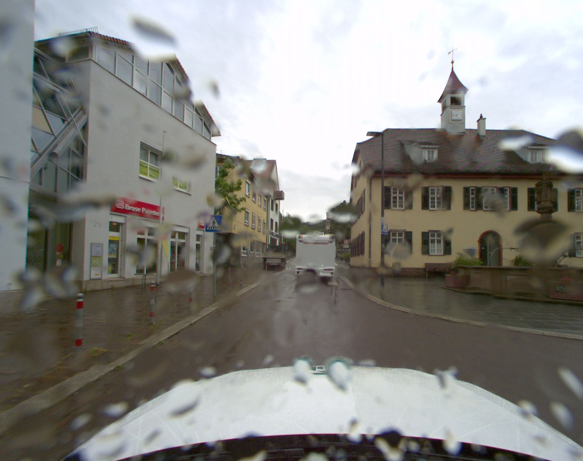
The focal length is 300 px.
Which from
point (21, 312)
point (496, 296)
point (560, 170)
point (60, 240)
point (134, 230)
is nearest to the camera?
point (21, 312)

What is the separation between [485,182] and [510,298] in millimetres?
13572

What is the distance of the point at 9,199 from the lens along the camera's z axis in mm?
7684

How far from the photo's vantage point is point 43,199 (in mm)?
10164

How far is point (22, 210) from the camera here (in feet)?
26.0

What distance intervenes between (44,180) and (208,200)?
10210 millimetres

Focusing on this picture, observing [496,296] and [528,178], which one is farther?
[528,178]

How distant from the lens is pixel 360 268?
22.4 metres

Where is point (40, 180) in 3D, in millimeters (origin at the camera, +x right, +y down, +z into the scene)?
(-6860, -1305, 9080)

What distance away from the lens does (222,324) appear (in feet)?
21.5

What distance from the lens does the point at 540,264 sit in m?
10.8

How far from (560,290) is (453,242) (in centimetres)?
1184

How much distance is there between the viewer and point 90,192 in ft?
40.0

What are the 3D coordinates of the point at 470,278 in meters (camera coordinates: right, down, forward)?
(7.46, 1.97, 11.58)

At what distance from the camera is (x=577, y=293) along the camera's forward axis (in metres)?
7.65

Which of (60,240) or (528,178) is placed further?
(528,178)

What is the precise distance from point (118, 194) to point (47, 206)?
243cm

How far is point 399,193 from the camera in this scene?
20.1m

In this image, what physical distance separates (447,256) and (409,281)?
2.97 metres

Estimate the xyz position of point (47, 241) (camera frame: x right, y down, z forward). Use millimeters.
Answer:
(-8459, 431, 11345)

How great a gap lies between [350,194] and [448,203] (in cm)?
1252

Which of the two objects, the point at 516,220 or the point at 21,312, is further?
the point at 516,220

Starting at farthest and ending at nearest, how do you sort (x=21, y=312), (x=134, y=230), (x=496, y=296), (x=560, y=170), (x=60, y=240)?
(x=560, y=170) > (x=134, y=230) > (x=60, y=240) > (x=496, y=296) > (x=21, y=312)
